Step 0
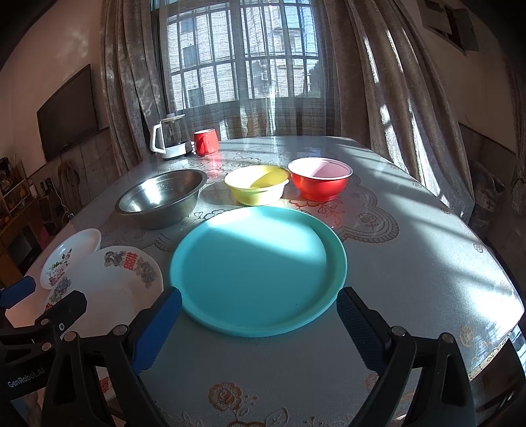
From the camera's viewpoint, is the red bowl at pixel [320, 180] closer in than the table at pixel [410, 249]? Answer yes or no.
No.
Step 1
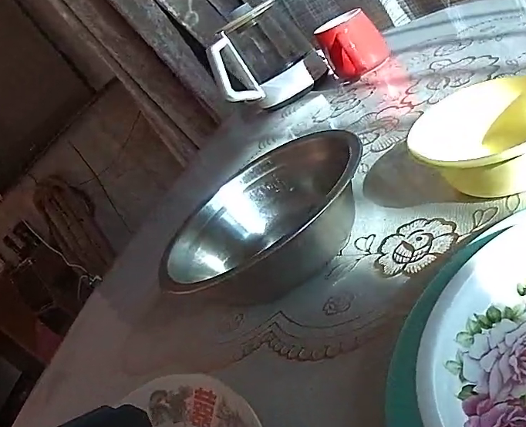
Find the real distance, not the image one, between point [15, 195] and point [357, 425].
234.4 cm.
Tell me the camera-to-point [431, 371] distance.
16.3 cm.
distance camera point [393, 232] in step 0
25.5 cm.
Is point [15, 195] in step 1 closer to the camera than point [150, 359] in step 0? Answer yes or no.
No.
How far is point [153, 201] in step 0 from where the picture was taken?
37.2 cm.
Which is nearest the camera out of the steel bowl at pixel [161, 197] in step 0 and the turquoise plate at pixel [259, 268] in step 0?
The turquoise plate.
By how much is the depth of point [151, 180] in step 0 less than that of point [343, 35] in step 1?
25.9 cm.
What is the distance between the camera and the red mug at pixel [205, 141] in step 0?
63.0 cm.
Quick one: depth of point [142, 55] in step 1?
130.9 cm.
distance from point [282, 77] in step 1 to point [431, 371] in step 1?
64.2 cm.
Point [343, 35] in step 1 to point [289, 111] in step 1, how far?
15.4 cm.
